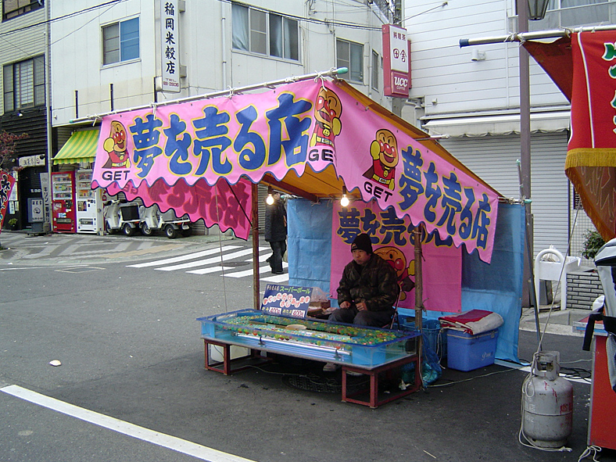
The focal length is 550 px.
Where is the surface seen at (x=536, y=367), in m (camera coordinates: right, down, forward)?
(1.91, 1.14, 4.61)

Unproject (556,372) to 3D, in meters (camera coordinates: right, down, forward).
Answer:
(2.06, 1.17, 4.56)

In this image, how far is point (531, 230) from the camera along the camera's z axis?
9.87 meters

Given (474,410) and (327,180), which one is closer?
(474,410)

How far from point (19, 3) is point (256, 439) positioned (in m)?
29.4

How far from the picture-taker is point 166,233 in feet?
75.6

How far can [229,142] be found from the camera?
5221 mm

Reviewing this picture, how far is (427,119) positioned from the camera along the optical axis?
1520 centimetres

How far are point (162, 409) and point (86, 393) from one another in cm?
104

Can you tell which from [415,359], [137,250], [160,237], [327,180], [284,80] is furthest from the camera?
[160,237]

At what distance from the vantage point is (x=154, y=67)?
824 inches

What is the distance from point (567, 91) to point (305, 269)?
4.84m

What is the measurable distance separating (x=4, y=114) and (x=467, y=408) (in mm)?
29474

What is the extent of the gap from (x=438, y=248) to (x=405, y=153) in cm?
240

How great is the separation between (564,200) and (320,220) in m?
7.68

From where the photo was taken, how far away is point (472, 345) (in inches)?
254

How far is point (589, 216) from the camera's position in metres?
4.72

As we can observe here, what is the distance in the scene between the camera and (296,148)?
461 cm

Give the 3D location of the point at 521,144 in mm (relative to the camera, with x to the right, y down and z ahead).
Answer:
(3816, -1549, 9857)

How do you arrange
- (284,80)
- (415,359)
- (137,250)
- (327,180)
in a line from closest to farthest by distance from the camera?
(284,80)
(415,359)
(327,180)
(137,250)

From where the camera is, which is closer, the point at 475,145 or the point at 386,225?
the point at 386,225

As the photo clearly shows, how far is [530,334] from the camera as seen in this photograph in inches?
335

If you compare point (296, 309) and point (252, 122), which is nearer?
point (252, 122)
